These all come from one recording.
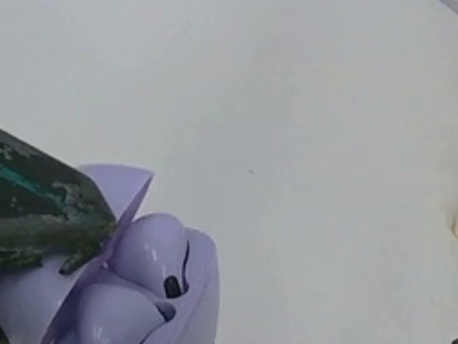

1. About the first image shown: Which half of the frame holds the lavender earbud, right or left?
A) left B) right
A
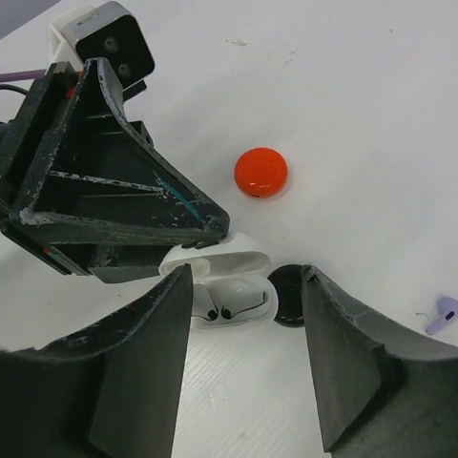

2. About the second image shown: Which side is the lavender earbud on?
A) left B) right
B
